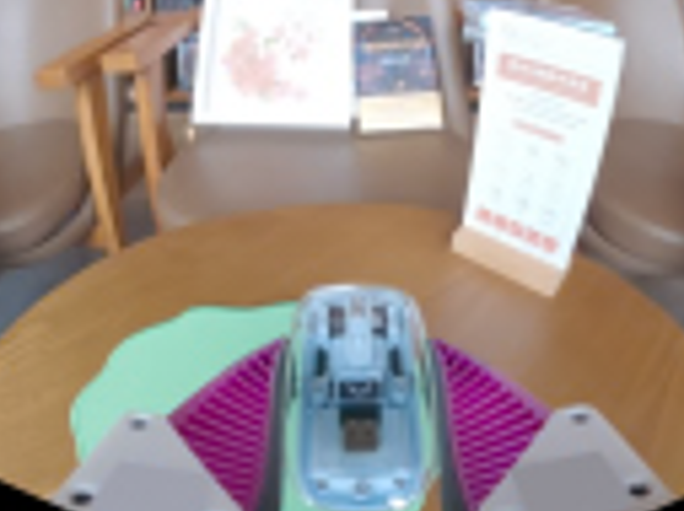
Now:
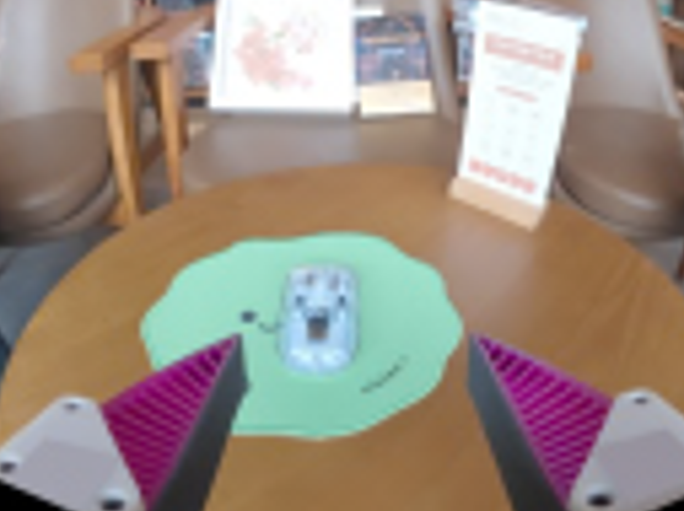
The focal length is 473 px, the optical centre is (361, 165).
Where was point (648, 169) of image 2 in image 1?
[679, 197]
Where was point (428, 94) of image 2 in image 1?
[435, 107]
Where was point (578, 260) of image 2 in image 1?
[604, 339]
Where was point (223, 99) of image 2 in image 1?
[208, 113]
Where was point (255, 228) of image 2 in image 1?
[213, 291]
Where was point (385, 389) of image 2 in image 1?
out of view
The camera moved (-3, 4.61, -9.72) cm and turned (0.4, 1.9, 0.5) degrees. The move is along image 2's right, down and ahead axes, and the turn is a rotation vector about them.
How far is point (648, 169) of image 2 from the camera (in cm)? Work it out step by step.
In image 1: (679, 197)
Lens distortion: too large to triangulate
Depth by eye ≈ 79.0 cm
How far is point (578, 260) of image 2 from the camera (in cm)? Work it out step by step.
In image 1: (604, 339)
Lens distortion: too large to triangulate
Depth by eye ≈ 42.9 cm
